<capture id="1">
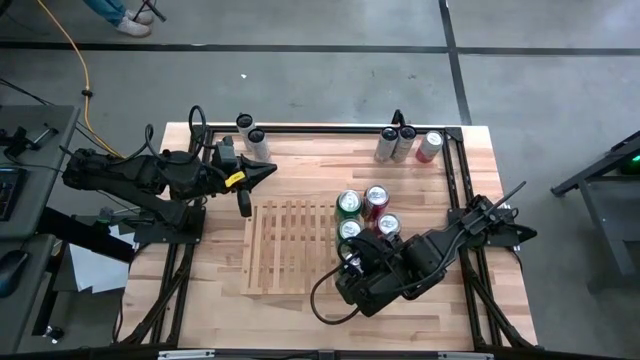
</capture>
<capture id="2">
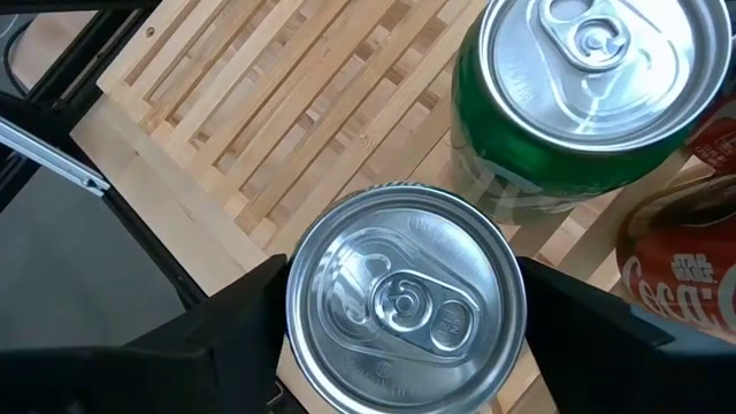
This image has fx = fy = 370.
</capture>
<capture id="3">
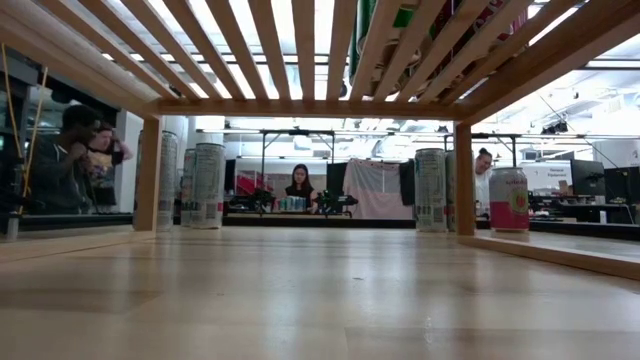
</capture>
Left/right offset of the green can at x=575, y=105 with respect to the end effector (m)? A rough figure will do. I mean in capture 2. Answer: right: 0.04
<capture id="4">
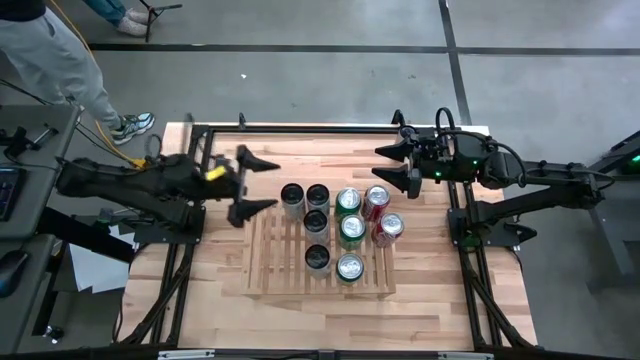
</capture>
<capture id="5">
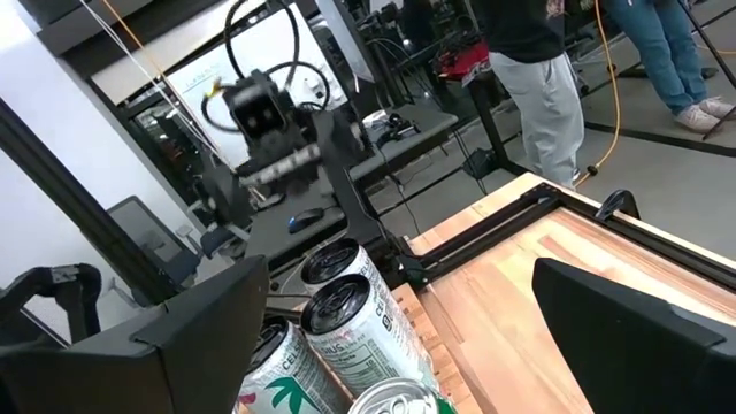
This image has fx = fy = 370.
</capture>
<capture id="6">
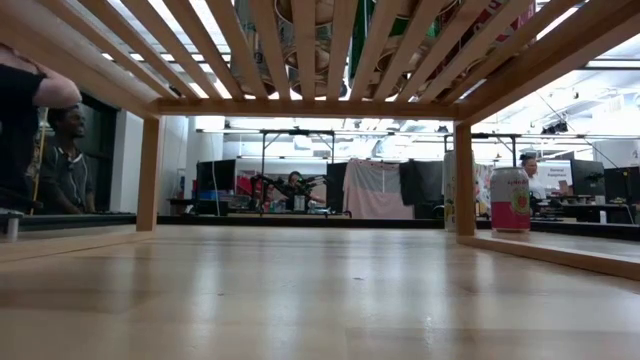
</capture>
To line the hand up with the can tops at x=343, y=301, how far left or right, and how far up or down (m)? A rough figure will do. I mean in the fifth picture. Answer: left: 0.03, down: 0.09
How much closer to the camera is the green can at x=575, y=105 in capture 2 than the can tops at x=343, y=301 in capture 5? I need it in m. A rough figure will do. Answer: 0.16
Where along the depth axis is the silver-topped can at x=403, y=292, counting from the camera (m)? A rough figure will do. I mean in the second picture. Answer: 0.09
